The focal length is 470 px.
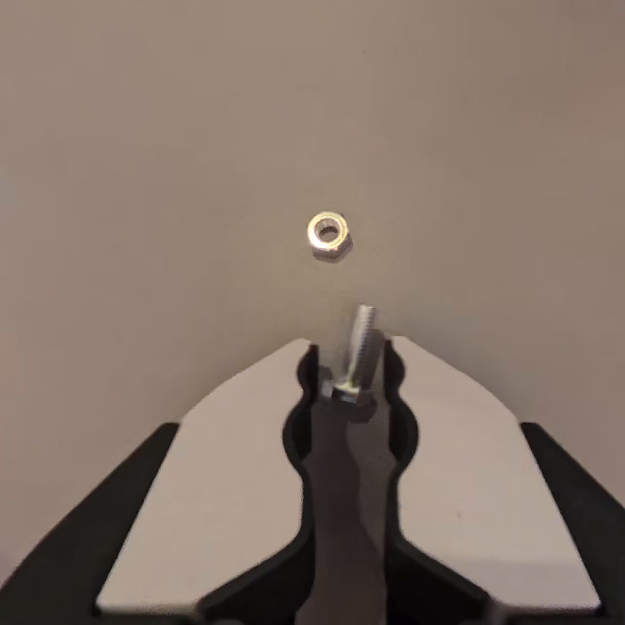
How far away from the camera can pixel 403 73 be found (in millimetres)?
178

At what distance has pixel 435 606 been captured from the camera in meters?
0.06

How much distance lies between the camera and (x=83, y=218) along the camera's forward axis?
0.18 meters

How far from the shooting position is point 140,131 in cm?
18.9

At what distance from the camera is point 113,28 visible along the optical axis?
0.20 m

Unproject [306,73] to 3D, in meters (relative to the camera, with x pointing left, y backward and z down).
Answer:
(0.000, -0.184, -0.082)

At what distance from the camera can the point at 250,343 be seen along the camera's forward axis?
161mm

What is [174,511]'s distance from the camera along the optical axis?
2.90 inches

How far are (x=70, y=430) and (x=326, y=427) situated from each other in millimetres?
87

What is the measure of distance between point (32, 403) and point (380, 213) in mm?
136

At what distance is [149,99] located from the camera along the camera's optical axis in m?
0.19

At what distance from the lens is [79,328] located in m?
0.17

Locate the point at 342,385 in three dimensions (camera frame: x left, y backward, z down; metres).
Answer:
(-0.010, -0.145, 0.025)

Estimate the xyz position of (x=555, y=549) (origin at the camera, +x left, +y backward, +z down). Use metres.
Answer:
(-0.036, -0.062, 0.035)
